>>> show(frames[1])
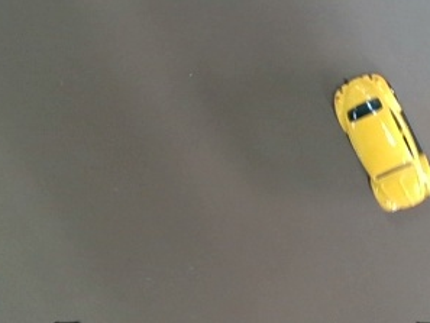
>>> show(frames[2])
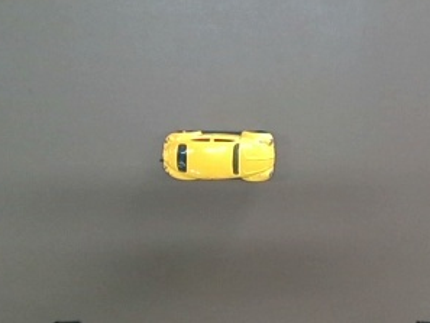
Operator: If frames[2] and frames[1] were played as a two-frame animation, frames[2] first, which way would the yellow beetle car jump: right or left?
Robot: right
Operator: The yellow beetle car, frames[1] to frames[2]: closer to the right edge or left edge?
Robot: left edge
